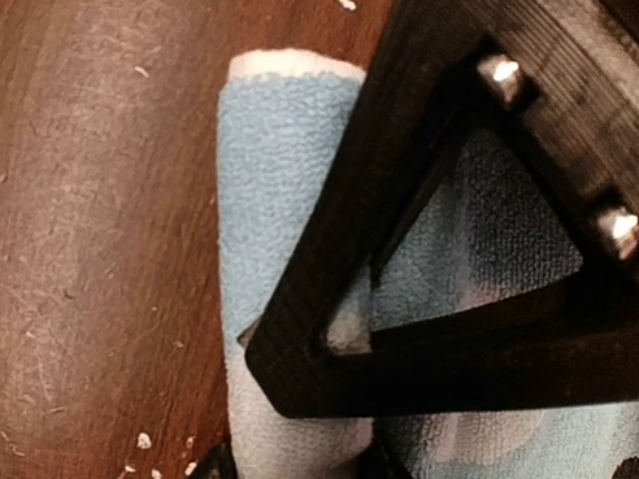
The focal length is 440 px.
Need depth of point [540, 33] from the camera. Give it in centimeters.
3.7 centimeters.

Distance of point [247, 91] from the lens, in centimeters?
7.1 centimeters.

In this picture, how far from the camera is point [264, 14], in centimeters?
9.2 centimeters.

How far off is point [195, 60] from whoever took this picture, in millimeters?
89 millimeters.

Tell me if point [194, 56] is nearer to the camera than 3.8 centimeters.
Nope.

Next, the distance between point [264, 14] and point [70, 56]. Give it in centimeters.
4.6 centimeters.

